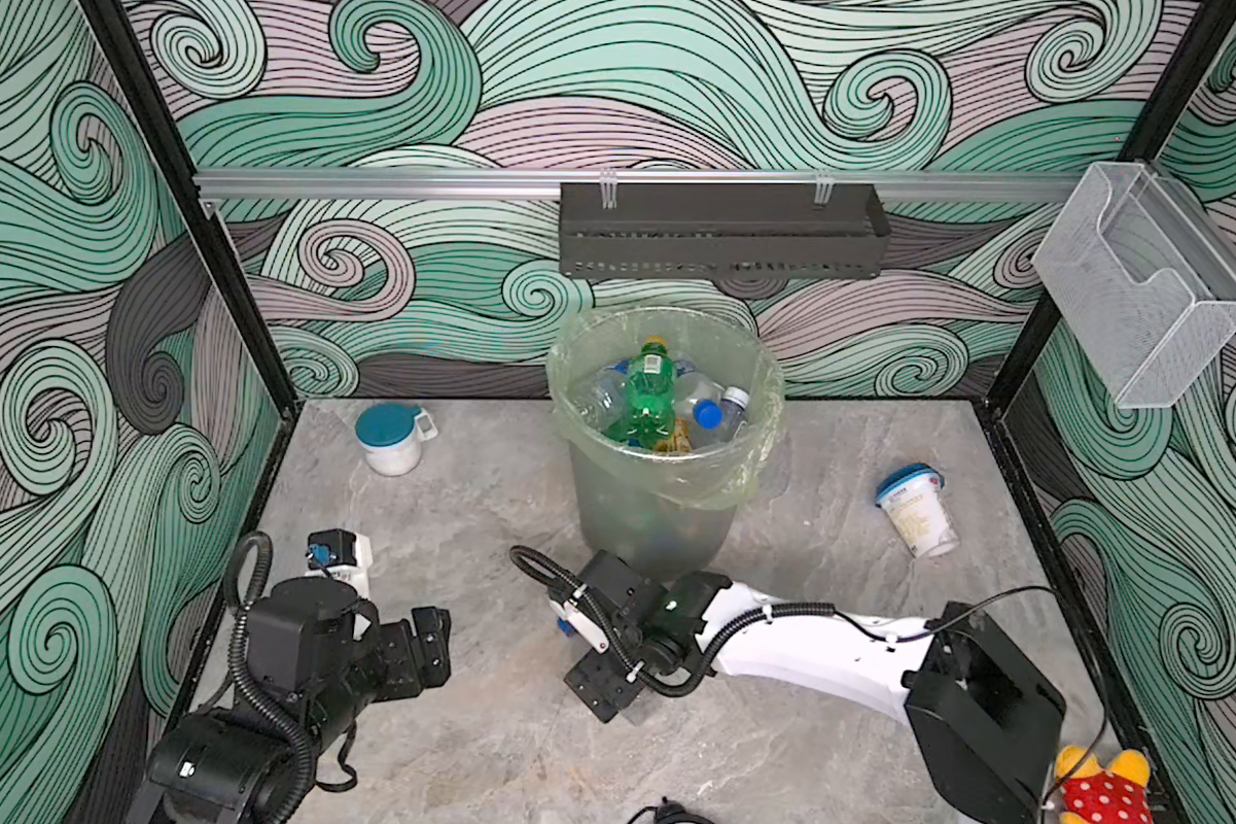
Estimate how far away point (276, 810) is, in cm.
45.0
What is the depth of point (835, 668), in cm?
53.1
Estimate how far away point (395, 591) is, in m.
1.009
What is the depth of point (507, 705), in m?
0.909
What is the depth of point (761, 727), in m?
0.893
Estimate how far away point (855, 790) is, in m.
0.846
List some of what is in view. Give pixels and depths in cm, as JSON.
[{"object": "white jar with teal lid", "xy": [391, 435], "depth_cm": 108.4}]
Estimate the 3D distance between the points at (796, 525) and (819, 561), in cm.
6.8
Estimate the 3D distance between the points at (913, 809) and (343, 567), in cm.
66.9
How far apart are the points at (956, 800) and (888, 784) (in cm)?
37.4
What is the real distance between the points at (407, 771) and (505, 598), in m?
0.242
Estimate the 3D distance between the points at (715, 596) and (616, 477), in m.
0.274
